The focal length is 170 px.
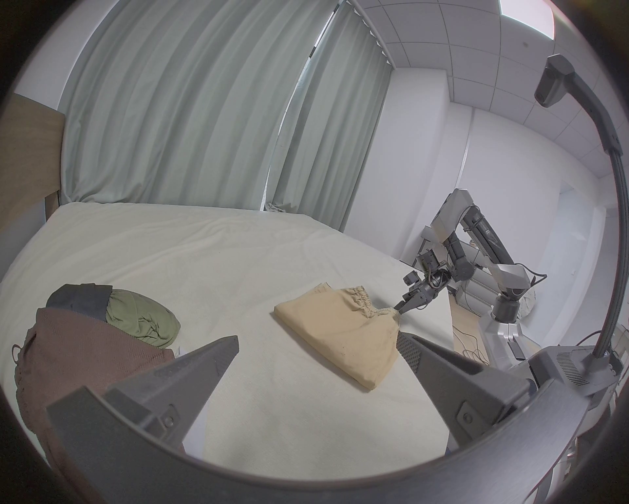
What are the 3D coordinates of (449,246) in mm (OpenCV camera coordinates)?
(365, -15, 383)

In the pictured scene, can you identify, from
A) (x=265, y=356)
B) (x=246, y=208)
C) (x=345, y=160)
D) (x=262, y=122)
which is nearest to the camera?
(x=265, y=356)

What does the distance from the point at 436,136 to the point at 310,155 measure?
182.6 cm

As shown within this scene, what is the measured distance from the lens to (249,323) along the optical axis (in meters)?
0.311

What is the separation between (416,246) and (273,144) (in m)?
2.274

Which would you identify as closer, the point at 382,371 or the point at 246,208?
the point at 382,371

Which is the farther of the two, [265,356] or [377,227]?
[377,227]

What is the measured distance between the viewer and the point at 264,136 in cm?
109.9

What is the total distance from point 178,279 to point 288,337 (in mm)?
293

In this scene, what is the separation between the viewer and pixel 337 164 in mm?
1779

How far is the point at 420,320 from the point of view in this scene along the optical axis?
49.8 cm

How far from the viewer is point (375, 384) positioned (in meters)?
0.235

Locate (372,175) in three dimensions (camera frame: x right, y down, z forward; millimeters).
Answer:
(784, -1028, 2100)

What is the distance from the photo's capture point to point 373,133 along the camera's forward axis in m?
1.965

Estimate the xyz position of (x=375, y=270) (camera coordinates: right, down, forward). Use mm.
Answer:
(304, 92, 811)

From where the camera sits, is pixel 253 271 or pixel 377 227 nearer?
pixel 253 271

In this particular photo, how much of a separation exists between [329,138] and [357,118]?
1.849ft

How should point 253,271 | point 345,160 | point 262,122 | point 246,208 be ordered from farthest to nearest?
point 345,160
point 246,208
point 262,122
point 253,271

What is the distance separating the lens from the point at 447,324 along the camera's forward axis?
516 mm

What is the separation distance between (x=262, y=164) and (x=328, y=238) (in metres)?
0.768

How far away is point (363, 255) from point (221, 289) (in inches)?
32.67

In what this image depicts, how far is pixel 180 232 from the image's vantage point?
0.551 metres

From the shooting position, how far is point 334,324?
1.158 feet
